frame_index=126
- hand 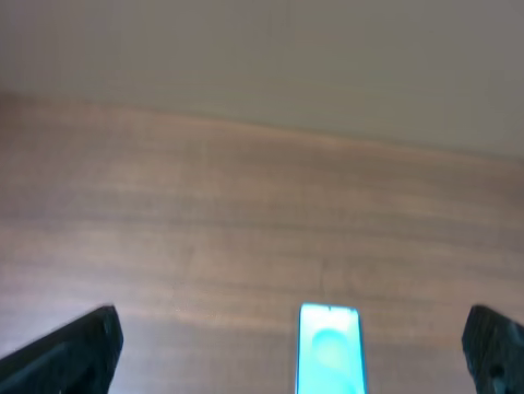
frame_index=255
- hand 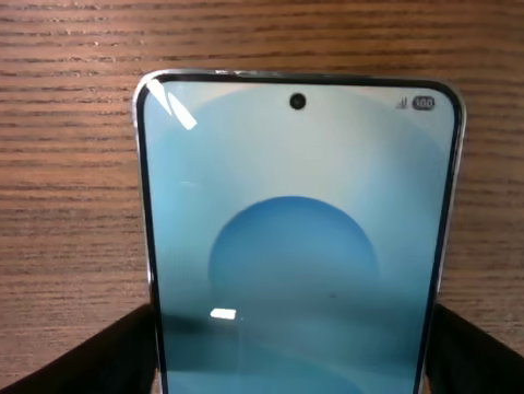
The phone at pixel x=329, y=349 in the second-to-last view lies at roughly 364 mm from the camera.
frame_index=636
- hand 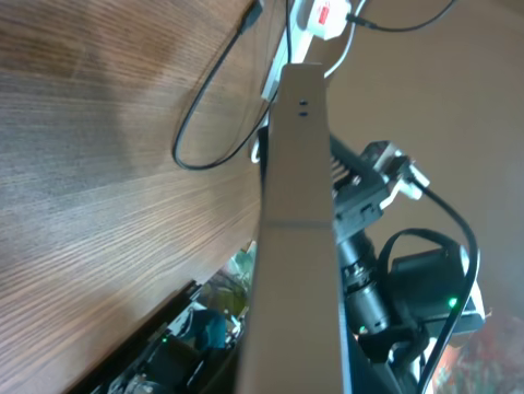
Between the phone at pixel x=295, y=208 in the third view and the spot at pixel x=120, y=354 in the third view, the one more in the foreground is the phone at pixel x=295, y=208 in the third view.
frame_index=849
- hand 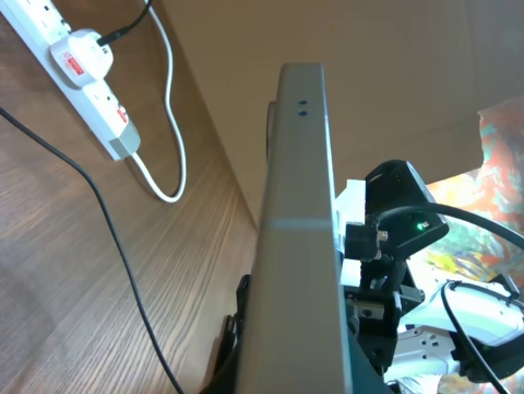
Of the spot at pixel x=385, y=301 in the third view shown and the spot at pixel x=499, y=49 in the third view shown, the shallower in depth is the spot at pixel x=385, y=301 in the third view shown.
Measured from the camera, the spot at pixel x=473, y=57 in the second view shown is 77 mm away.
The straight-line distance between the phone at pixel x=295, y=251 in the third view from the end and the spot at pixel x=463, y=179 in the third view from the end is 46 mm.
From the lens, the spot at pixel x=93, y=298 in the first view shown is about 393 mm away.
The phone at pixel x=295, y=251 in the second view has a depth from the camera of 83 mm.
